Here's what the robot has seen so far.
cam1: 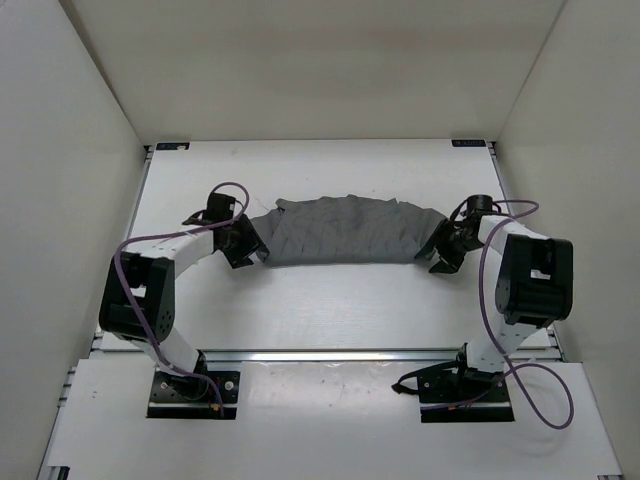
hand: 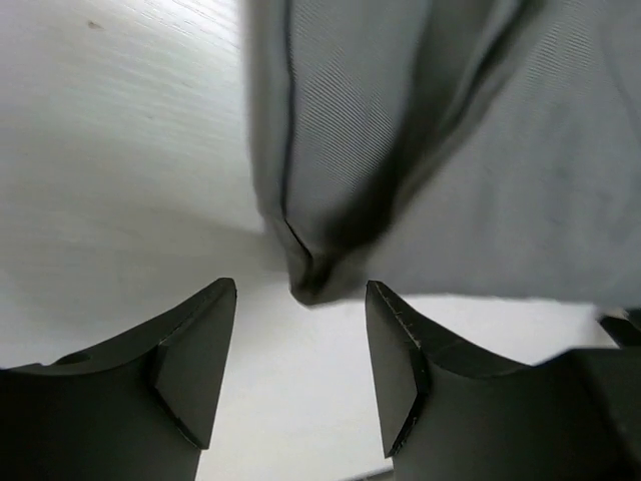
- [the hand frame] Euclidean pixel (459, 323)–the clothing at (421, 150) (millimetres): 159
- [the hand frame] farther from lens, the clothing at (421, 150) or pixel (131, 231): clothing at (421, 150)
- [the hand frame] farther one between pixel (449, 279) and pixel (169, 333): pixel (449, 279)
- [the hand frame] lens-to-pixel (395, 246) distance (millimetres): 189
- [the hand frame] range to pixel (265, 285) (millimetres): 184
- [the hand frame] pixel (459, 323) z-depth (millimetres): 286
